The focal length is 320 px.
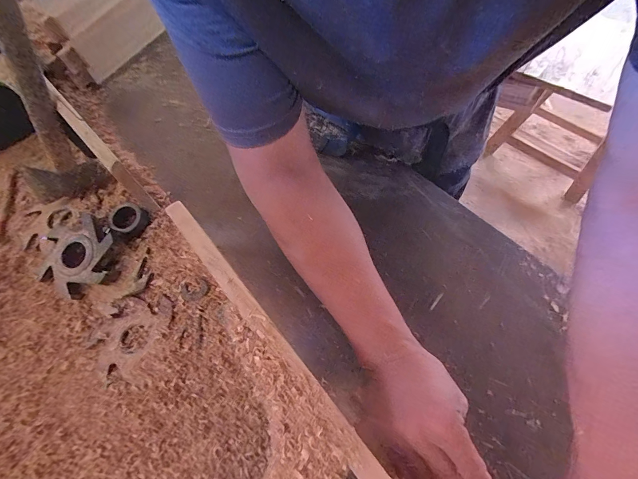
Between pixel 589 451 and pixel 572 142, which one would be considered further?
pixel 572 142

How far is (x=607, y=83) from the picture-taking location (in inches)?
28.67

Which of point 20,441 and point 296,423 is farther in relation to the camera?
point 20,441

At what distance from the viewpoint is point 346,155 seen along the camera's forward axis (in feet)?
1.752

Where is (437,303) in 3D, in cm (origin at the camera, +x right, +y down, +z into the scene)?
(15.5, 8.4, 43.0)

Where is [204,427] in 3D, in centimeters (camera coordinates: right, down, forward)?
(-12.8, 21.0, 36.1)

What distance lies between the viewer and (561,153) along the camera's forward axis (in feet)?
5.100

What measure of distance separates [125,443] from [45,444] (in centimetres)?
9.0

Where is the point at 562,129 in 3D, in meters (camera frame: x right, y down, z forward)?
(1.174, -0.531, 1.587)

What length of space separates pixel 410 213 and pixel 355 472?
345 millimetres

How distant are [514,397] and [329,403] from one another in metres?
0.245

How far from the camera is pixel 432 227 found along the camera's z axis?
1.569 feet

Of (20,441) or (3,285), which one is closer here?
(20,441)

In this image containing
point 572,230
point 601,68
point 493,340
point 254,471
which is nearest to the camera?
point 254,471

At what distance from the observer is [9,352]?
401mm

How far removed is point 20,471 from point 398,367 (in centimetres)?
42.0

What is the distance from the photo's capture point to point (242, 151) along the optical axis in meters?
0.308

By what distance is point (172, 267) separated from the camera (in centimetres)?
44.7

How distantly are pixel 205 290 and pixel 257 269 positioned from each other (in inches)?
2.90

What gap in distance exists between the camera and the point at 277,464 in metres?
0.249

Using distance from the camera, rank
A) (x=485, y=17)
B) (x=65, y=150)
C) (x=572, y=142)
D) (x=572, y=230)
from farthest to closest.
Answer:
(x=572, y=142) > (x=572, y=230) > (x=65, y=150) > (x=485, y=17)

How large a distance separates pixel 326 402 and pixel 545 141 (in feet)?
6.022

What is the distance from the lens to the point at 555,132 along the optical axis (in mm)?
1597
